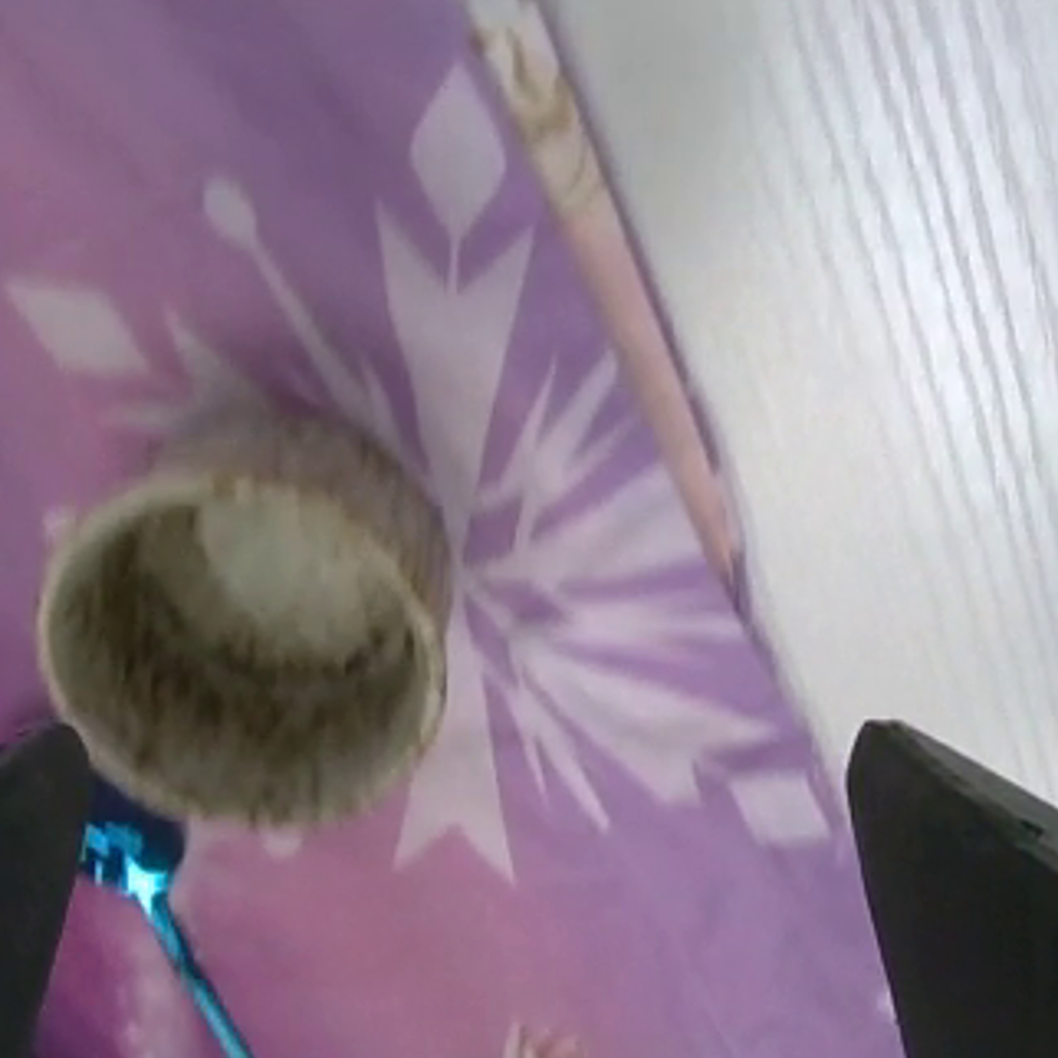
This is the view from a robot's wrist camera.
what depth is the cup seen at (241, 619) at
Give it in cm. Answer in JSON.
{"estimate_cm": 25.7}
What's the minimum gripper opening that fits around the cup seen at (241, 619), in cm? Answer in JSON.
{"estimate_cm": 7.0}
